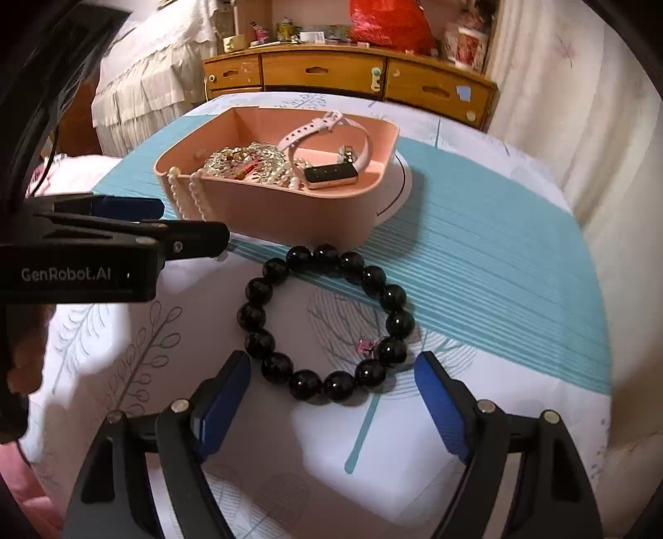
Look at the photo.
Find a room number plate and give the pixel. I don't see a room number plate.
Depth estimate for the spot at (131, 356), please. The distance from the camera to the spot at (131, 356) is 115 mm.
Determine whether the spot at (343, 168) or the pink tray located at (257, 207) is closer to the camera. The nearer to the camera, of the spot at (343, 168) and the pink tray located at (257, 207), is the pink tray located at (257, 207).
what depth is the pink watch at The pink watch appears at a camera distance of 190 mm.
